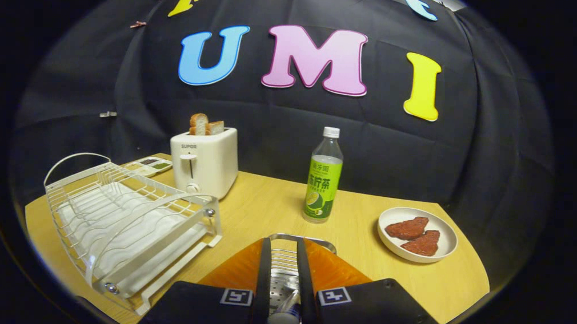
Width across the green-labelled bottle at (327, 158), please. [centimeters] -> About 5.8 cm.
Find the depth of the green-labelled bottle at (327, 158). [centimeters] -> About 32.9 cm.
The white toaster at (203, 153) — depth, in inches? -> About 13.6 in.
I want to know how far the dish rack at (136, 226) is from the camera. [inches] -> About 10.2 in.
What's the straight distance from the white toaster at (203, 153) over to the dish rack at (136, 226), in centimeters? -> About 22.3 cm.
